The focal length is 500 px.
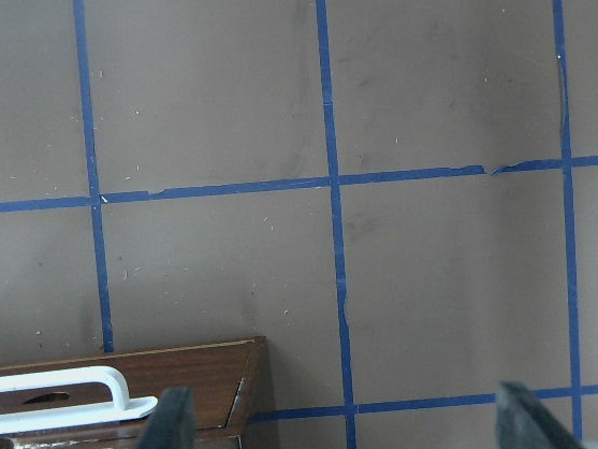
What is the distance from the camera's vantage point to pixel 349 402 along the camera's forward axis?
52.5cm

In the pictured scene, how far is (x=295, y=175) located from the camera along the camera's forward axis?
20.02 inches

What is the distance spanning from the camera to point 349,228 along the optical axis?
1.680ft

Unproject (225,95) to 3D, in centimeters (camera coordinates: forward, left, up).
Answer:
(50.3, 7.4, 13.1)

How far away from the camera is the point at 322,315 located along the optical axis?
0.52 meters

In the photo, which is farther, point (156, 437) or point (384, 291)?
point (384, 291)

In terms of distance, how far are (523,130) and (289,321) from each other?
0.31 meters

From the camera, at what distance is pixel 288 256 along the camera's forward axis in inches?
20.25

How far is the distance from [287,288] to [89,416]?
21.6 centimetres

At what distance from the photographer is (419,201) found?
1.673ft

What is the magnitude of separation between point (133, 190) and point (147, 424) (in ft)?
1.36

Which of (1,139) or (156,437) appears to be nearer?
(156,437)

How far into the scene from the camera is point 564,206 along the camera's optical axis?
51.0 centimetres

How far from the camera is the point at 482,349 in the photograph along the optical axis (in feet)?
1.71

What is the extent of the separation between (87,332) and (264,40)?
0.35m

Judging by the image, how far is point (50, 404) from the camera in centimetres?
41.9

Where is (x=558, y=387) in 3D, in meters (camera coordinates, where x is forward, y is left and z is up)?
(0.523, -0.273, -0.171)

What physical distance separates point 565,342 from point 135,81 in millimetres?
518

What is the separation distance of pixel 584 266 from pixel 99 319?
50.6 cm

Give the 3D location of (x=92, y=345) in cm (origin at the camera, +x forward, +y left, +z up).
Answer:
(52.1, 21.4, -12.6)

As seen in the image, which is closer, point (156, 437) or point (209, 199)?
point (156, 437)
